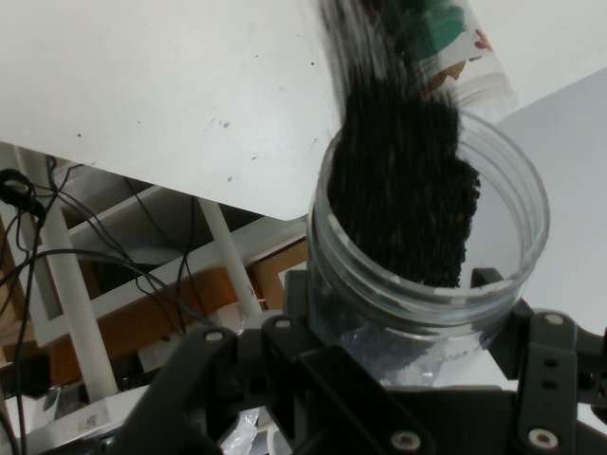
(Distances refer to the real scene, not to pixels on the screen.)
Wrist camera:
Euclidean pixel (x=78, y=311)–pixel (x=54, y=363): 29.0 inches.
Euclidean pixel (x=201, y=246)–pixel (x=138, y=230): 8.9 inches.
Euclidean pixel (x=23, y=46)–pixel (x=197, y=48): 4.3 inches.
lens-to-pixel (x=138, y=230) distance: 57.3 inches.
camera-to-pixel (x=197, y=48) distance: 15.3 inches.
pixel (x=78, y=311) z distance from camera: 31.7 inches.
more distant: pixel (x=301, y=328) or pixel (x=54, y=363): Pixel (x=54, y=363).
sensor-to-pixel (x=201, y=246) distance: 52.1 inches.
